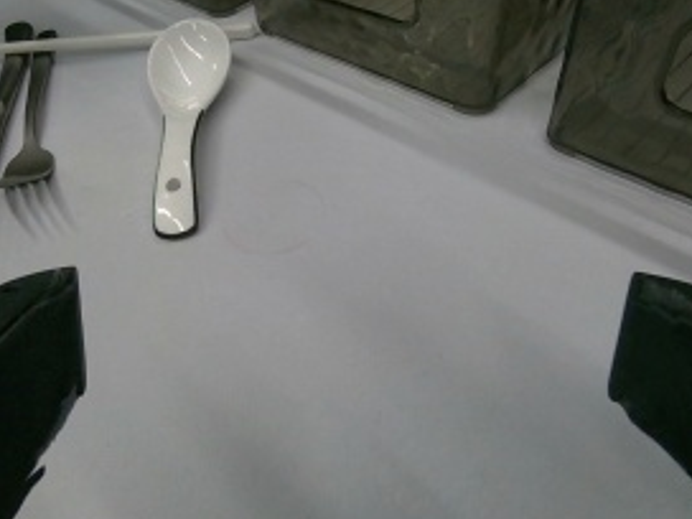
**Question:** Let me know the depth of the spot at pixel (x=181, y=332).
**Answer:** roughly 17.6 centimeters

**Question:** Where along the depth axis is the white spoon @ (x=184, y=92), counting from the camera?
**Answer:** roughly 25.4 centimeters

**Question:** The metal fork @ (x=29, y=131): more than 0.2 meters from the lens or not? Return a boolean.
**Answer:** true

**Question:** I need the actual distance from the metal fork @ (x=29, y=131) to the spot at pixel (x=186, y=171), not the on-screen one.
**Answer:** roughly 10.8 centimeters

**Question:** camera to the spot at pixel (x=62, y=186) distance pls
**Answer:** roughly 23.0 centimeters

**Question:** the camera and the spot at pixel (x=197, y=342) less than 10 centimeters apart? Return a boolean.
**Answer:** false

